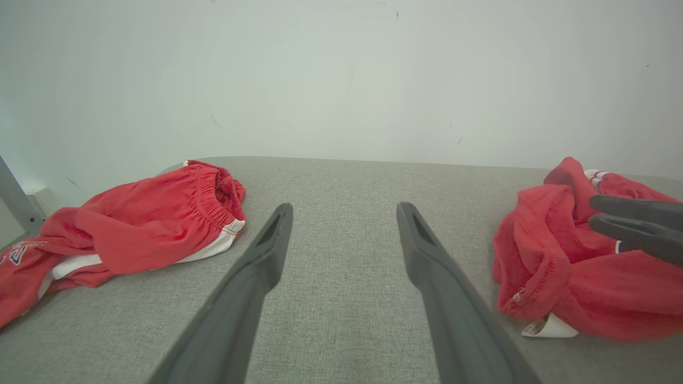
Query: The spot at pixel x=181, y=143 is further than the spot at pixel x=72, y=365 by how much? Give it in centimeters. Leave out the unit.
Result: 47.7
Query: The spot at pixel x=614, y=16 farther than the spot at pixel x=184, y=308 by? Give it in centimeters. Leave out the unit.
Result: 28.2
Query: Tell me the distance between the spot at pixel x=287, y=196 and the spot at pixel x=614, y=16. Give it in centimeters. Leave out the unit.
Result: 75.3
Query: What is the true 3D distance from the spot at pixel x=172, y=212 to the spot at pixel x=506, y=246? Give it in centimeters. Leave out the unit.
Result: 33.4
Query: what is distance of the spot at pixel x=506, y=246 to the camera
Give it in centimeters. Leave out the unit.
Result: 24.0
